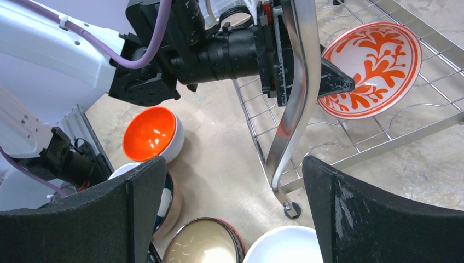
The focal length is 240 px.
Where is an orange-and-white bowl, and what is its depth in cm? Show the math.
Position in the image: (376, 52)
Opposite edges: (366, 117), (375, 22)
Size in pixels = √((375 - 366)² + (117 - 22)²) = 95 px
Real size ≈ 10.4 cm
Depth = focal length × real size / size in pixels = 240 × 10.4 / 95 = 26.3 cm
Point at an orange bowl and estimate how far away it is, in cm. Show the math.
Position in the image: (150, 131)
Opposite edges: (129, 157), (169, 110)
Size in pixels = √((169 - 129)² + (157 - 110)²) = 62 px
Real size ≈ 11.3 cm
Depth = focal length × real size / size in pixels = 240 × 11.3 / 62 = 43.7 cm
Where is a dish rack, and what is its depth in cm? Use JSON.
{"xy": [429, 108], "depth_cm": 33.8}
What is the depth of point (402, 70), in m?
0.267
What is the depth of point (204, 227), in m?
0.317
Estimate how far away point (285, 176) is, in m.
0.372
